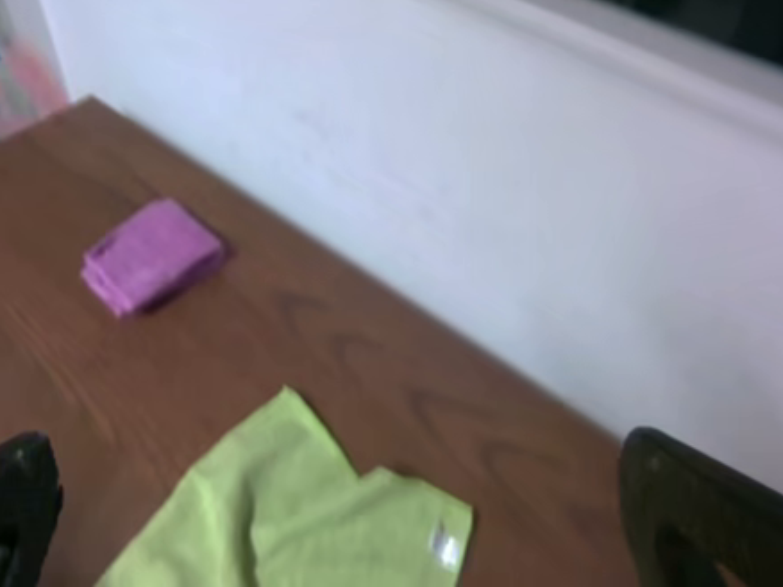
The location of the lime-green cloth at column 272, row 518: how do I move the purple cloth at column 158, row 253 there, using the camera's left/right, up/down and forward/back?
Right by 155 mm, down by 258 mm, back by 153 mm
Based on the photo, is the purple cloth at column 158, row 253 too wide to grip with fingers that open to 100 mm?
Yes
